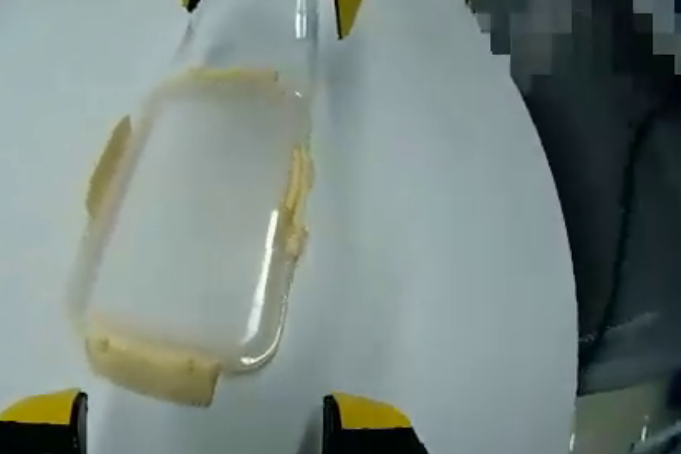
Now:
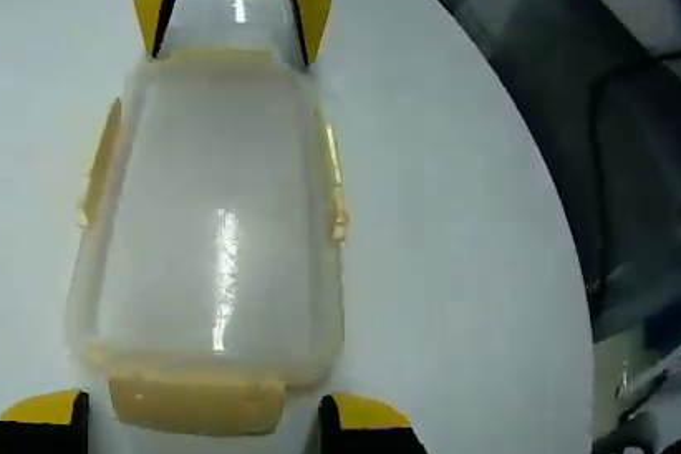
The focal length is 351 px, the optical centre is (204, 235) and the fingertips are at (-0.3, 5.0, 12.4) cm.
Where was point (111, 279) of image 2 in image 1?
[104, 267]
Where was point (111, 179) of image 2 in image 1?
[118, 184]
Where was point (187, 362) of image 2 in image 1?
[150, 337]
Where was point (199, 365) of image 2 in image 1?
[159, 340]
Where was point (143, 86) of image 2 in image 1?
[159, 100]
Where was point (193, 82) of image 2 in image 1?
[203, 98]
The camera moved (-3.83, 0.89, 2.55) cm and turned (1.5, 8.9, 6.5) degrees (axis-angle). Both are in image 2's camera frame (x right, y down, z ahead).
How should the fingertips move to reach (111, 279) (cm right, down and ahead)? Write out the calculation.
In image 1: (104, 267)
Lens distortion: small
Corrected for the turn = (104, 267) rotated by (-1.5, -8.9, -6.5) degrees = (47, 293)
Shift in x = 47 - 111 = -64 px
Pixels from centre = 47 - 204 = -157 px
Depth = (focal length * move right - pixels from centre * move ahead) / shift = (351 * (-3.83) - (-157) * 2.55) / (-64) = (-1344.33 - (-400.35)) / (-64) = -943.98 / (-64) = 14.7 cm
Right of the camera = (x - centre x) * depth / focal length = (111 - 204) * 14.7 / 351 = -3.9 cm
Down from the camera = (y - centre y) * depth / focal length = (279 - 235) * 14.7 / 351 = 1.8 cm
From the fingertips = (right, down, depth) - fingertips = (-3.9, 1.8, 14.7) - (-0.3, 5.0, 12.4) = (-3.6, -3.2, 2.3) cm
If I closed now, would that point be between the fingertips? no
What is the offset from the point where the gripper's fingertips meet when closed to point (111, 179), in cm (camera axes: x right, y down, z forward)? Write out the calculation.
In image 1: (118, 184)
Lens distortion: small
Corrected for the turn = (118, 184) rotated by (-1.5, -8.9, -6.5) degrees = (53, 205)
Shift in x = 53 - 111 = -58 px
Pixels from centre = 53 - 204 = -151 px
Depth = (focal length * move right - pixels from centre * move ahead) / shift = (351 * (-3.83) - (-151) * 2.55) / (-58) = (-1344.33 - (-385.05)) / (-58) = -959.28 / (-58) = 16.5 cm
Right of the camera = (x - centre x) * depth / focal length = (111 - 204) * 16.5 / 351 = -4.4 cm
Down from the camera = (y - centre y) * depth / focal length = (179 - 235) * 16.5 / 351 = -2.6 cm
From the fingertips = (right, down, depth) - fingertips = (-4.4, -2.6, 16.5) - (-0.3, 5.0, 12.4) = (-4.1, -7.6, 4.1) cm
If I closed now, would that point be between the fingertips? no
